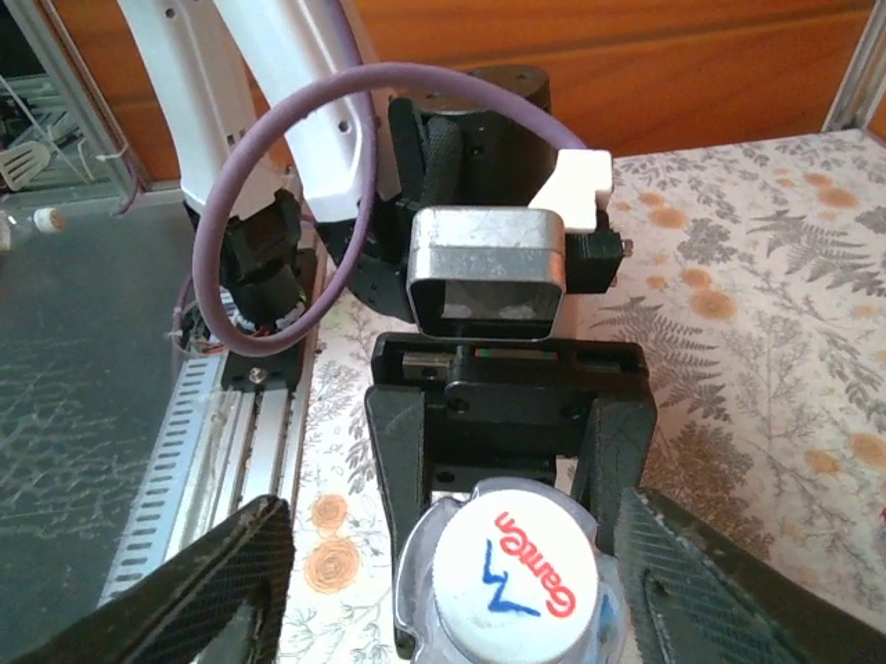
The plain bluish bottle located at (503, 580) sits 1.6 cm from the gripper's fingertips.
